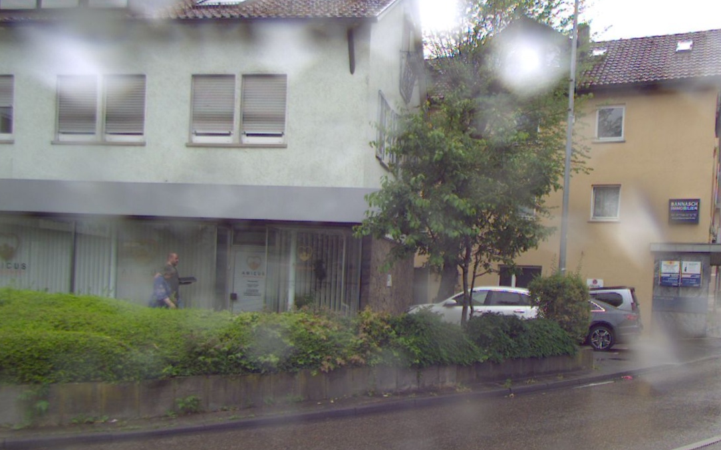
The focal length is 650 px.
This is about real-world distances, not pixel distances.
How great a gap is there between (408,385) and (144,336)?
372 cm

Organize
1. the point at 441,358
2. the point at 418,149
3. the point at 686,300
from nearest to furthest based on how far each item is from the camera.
the point at 441,358 < the point at 418,149 < the point at 686,300

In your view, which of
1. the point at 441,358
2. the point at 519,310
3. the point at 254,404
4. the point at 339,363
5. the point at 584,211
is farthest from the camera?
the point at 584,211

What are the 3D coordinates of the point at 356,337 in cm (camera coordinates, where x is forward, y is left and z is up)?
(939, 5, -157)

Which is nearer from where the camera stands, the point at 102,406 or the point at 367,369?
the point at 102,406

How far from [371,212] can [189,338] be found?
3.76 m

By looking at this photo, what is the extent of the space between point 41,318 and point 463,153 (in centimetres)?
680

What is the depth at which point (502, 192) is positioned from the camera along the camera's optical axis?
1149 cm

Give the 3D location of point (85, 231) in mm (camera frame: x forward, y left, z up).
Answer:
(15462, 6221, -177)

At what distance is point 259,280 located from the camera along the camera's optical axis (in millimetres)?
15058

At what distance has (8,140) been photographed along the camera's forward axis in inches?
624

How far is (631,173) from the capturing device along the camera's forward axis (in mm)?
23376

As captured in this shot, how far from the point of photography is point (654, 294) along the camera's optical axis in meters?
22.5

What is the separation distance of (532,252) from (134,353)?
19282 mm

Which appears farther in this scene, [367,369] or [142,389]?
[367,369]

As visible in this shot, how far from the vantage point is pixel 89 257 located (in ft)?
50.5

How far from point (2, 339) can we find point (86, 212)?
850 cm

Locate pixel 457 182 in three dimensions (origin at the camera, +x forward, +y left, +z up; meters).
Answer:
(11.13, -1.66, 0.69)

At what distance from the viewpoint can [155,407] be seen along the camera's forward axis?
7901 mm

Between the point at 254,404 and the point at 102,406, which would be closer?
the point at 102,406

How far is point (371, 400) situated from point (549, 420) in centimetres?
441

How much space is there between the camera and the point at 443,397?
9.61 m

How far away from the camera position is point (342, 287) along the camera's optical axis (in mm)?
15280
